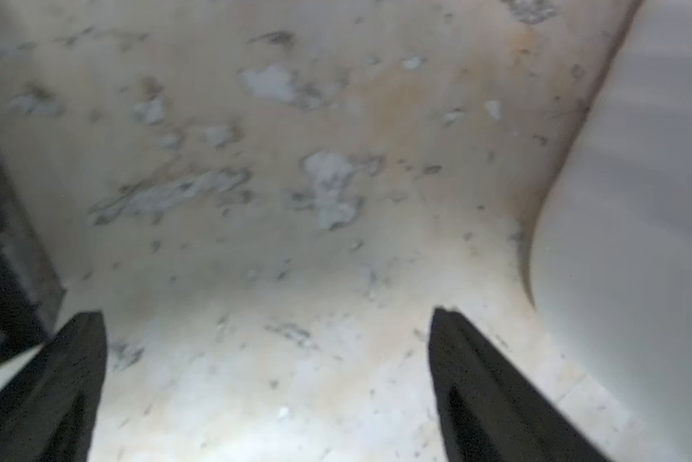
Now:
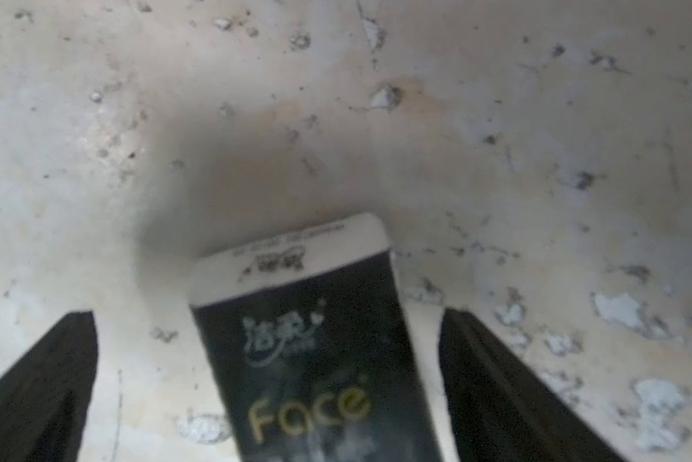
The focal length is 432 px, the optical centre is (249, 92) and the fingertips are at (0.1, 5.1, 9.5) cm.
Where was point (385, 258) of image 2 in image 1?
out of view
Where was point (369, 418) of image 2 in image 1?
out of view
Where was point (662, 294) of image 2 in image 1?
[310, 60]
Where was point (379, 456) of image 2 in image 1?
out of view
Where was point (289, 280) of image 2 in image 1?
out of view
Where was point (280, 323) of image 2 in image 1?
out of view
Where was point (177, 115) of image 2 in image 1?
out of view
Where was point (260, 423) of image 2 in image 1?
out of view
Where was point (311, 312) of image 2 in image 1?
out of view
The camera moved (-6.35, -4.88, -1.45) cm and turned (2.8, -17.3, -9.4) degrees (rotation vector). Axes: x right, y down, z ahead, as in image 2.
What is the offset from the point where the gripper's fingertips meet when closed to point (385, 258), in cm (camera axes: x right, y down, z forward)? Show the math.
In image 1: out of view, so can't triangulate
Depth by eye ≈ 9.1 cm
Right of the camera ≈ 2.9 cm
Down from the camera ≈ 3.3 cm
From the fingertips = (right, down, depth) - fingertips = (2.9, 3.3, 9.1) - (0.1, 5.1, 9.5) = (2.8, -1.8, -0.4) cm
Between the fingers? maybe
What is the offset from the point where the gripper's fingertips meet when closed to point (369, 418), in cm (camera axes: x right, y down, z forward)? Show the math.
In image 1: out of view, so can't triangulate
Depth by eye ≈ 9.2 cm
Right of the camera ≈ 2.6 cm
Down from the camera ≈ 6.5 cm
From the fingertips = (right, down, depth) - fingertips = (2.6, 6.5, 9.2) - (0.1, 5.1, 9.5) = (2.5, 1.4, -0.3) cm
Between the fingers? maybe
